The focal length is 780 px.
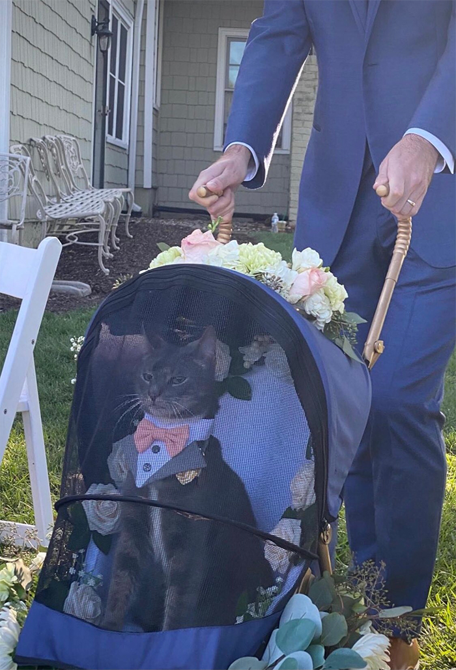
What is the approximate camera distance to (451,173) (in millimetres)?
1816

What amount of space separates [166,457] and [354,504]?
99 cm

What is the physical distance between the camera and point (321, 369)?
4.44ft

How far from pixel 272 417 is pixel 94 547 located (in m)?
0.39

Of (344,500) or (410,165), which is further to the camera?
(344,500)

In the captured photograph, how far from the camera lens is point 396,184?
1518 millimetres

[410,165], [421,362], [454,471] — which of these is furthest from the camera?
[454,471]

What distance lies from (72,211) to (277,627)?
243 inches

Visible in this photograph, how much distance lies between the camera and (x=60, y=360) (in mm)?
4418

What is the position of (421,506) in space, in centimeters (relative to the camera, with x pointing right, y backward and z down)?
(48, -192, 42)

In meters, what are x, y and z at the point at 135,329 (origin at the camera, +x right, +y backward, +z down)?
(-0.17, -1.41, -0.01)

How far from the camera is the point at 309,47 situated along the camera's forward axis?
2.10 m

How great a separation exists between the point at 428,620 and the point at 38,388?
7.72ft

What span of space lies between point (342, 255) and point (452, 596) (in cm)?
115

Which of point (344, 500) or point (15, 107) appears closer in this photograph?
point (344, 500)

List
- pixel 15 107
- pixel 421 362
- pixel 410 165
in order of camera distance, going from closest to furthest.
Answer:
pixel 410 165 < pixel 421 362 < pixel 15 107

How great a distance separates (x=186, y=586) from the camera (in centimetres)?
128

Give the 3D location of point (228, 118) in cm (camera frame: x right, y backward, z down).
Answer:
(0, -197, -55)

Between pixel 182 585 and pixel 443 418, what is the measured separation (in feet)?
3.06

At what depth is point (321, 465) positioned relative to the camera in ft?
4.45

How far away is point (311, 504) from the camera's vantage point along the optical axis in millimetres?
1369

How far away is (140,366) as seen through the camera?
1388 mm
